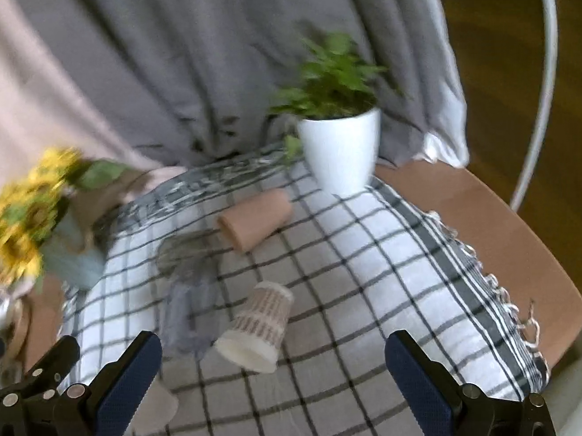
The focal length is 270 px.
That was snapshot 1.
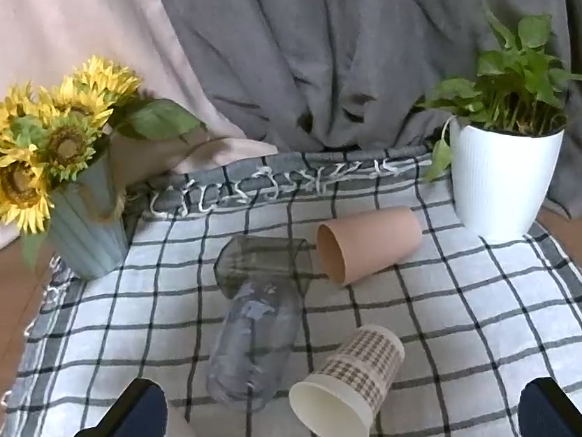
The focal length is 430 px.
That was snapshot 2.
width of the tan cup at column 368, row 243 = 2.6 inches
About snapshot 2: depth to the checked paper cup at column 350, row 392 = 12.3 inches
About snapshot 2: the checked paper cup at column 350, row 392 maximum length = 4.2 inches
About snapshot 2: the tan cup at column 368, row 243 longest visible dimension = 4.9 inches
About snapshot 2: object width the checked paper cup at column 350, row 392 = 2.4 inches
